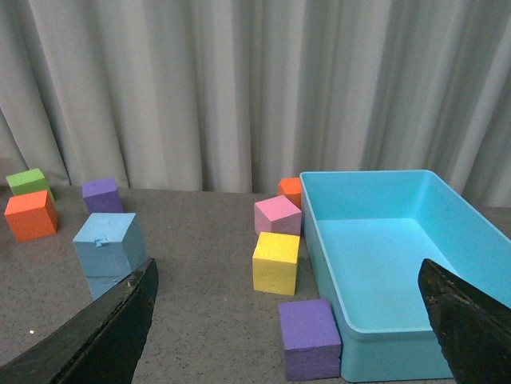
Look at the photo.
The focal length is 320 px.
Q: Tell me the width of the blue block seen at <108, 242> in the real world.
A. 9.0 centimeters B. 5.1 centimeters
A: A.
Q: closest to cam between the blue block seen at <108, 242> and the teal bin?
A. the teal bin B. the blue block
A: B.
